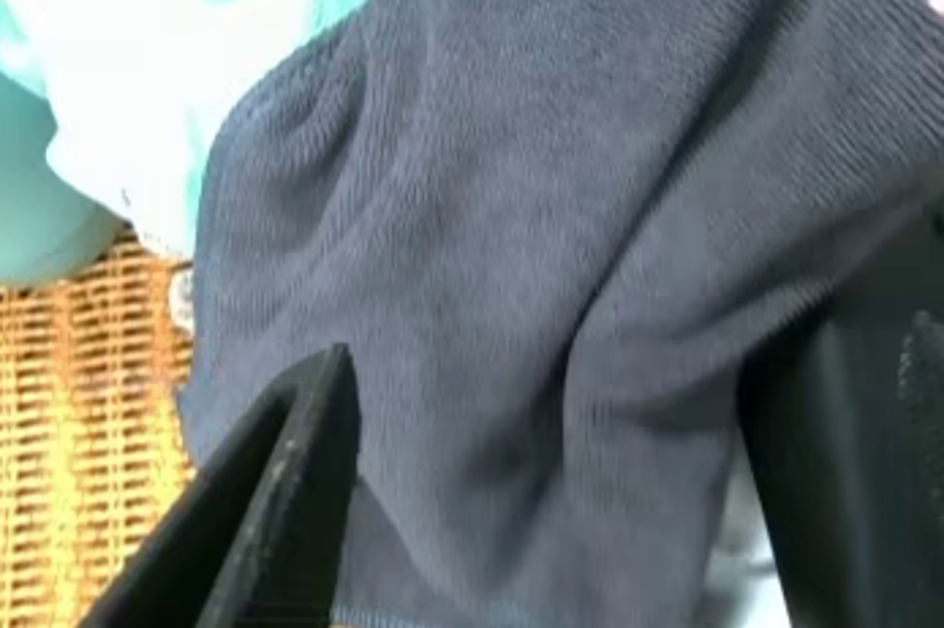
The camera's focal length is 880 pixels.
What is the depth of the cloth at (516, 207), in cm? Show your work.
Physical span ≈ 10.5 cm
Endpoints: (283, 64), (749, 350)
Span in pixels = √((749 − 283)² + (350 − 64)²) = 547 px
Distance = focal length × physical span / span in pixels = 880 × 10.5 / 547 = 16.9 cm
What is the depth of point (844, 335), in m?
0.167
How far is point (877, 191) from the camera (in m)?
0.141
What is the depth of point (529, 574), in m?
0.198
